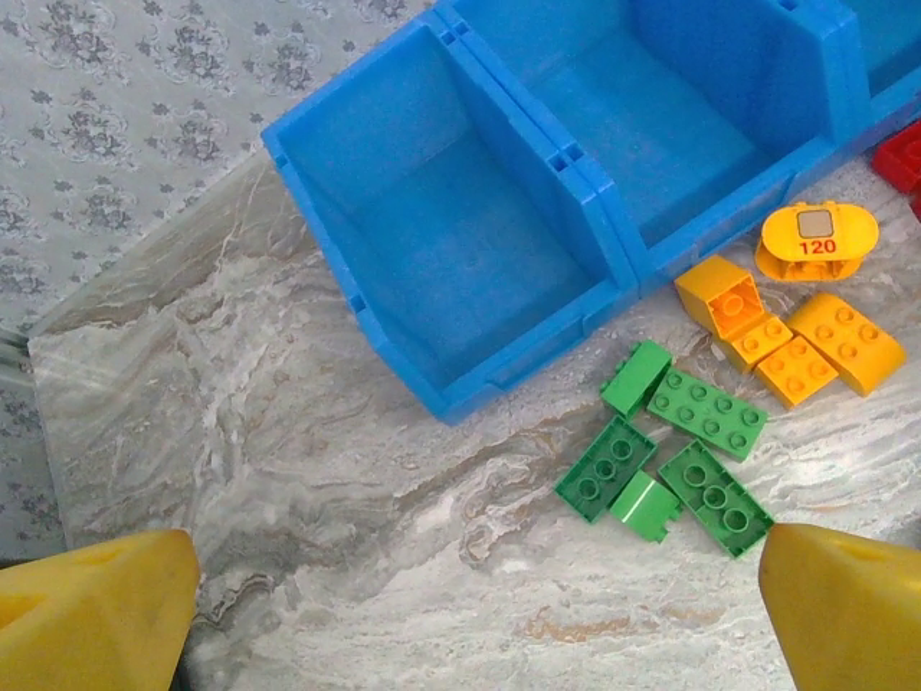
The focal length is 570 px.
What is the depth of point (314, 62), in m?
0.545
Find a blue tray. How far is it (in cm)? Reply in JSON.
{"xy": [664, 151], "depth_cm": 42.6}
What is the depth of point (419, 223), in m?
0.472
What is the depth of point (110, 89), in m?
0.473
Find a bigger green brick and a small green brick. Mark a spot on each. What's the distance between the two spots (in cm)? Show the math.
Bigger green brick: pixel (638, 375), depth ~ 35.1 cm
Small green brick: pixel (695, 406), depth ~ 34.7 cm
Difference in the image plane ~ 4.0 cm
Depth difference = 35.1 - 34.7 = 0.4 cm
Total distance = sqrt(difference in the image plane**2 + depth difference**2) = sqrt(4.0**2 + 0.4**2) = 4.0 cm
